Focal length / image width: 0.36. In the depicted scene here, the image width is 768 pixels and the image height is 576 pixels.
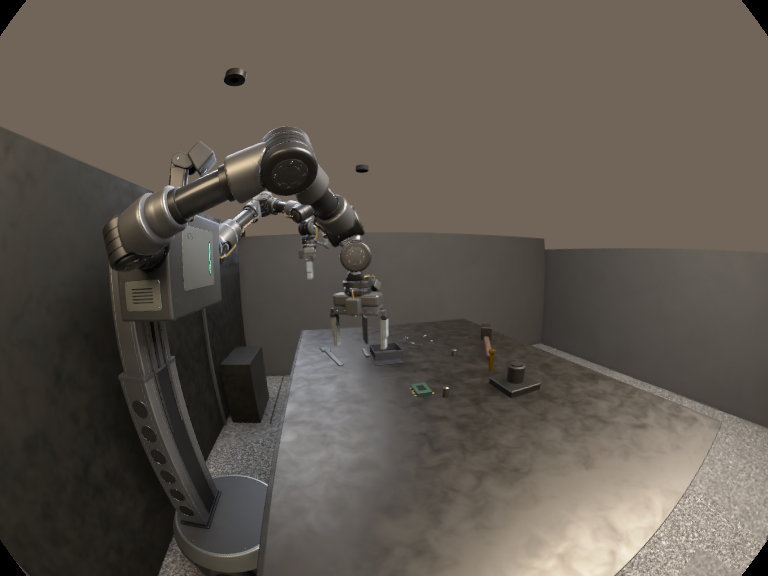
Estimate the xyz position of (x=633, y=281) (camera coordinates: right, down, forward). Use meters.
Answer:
(2.573, -0.067, 2.035)

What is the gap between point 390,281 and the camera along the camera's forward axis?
9.639 feet

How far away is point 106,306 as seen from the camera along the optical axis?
0.66 metres

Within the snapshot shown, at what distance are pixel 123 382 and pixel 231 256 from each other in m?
1.99

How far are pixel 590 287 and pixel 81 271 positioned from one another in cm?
405.1

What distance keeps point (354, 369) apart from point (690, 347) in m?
2.90

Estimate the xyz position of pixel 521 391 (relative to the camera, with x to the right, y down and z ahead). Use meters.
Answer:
(0.426, 0.320, 0.743)

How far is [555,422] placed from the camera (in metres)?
0.57

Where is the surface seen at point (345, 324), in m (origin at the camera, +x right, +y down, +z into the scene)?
(-0.404, 0.383, 2.872)

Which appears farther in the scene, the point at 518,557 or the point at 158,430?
the point at 158,430

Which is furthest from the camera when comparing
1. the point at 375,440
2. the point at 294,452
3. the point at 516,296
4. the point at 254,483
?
the point at 516,296

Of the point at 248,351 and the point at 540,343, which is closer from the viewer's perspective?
the point at 248,351

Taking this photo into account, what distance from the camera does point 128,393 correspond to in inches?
20.93

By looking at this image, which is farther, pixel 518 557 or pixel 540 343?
pixel 540 343

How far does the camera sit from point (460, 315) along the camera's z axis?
3.17m

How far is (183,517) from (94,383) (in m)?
0.59

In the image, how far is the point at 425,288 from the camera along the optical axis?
119.47 inches

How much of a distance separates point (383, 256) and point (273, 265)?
1.15 meters

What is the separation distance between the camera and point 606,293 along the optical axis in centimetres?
240.4

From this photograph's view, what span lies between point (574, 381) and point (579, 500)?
1.872 feet

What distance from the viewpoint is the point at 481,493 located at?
388 millimetres

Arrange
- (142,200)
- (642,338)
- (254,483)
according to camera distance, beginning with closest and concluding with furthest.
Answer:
(142,200) → (254,483) → (642,338)

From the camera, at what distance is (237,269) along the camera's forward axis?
2507mm
